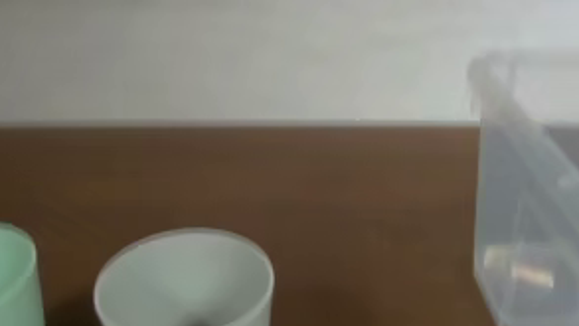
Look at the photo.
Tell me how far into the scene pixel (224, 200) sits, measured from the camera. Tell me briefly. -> Pixel (224, 200) is at a depth of 19.9 inches.
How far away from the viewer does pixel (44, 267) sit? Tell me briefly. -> The distance between the lens and pixel (44, 267) is 16.9 inches.
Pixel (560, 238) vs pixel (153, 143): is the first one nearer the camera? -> yes
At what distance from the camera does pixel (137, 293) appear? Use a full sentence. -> The estimated depth of pixel (137, 293) from the camera is 11.8 inches.
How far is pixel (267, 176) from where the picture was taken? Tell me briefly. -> The camera sees pixel (267, 176) at a depth of 21.3 inches.
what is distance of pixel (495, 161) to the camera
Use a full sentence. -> As far as I can tell, pixel (495, 161) is 13.5 inches from the camera.
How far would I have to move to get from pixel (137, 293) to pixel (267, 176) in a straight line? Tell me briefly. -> Pixel (137, 293) and pixel (267, 176) are 10.0 inches apart.
